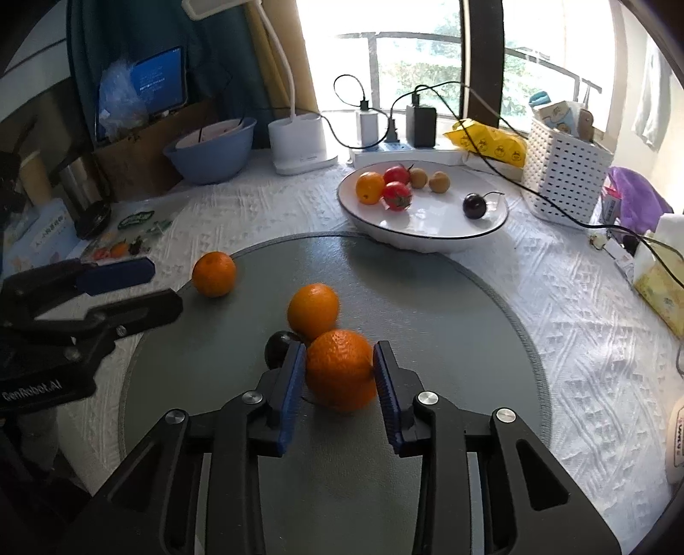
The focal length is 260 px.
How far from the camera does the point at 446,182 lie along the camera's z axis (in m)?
0.277

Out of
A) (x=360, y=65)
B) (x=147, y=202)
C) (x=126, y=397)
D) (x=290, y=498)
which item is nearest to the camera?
(x=290, y=498)

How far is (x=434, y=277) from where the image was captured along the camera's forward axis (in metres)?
0.203

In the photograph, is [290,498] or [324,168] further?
[324,168]

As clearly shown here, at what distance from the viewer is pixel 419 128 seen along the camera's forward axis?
12.98 inches

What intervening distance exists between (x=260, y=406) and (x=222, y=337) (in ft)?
0.399

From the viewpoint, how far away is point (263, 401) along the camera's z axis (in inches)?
3.04

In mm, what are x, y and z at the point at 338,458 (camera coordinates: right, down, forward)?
(0, 97, 118)

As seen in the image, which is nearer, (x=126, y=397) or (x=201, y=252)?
(x=126, y=397)

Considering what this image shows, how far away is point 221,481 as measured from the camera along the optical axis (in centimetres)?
4.4

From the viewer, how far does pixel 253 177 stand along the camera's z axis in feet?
1.236

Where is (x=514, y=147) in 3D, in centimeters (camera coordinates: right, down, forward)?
(26.1, -19.7, 29.1)

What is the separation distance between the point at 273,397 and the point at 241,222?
0.252 meters

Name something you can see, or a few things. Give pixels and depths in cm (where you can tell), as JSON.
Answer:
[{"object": "round grey mat", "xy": [449, 342], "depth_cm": 16.1}, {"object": "orange", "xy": [341, 369], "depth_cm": 11.1}, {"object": "counter", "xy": [577, 342]}]

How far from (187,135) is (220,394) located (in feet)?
1.438

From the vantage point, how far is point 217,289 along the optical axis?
192mm

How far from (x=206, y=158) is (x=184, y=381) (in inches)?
12.35

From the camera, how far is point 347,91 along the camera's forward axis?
1.510 m
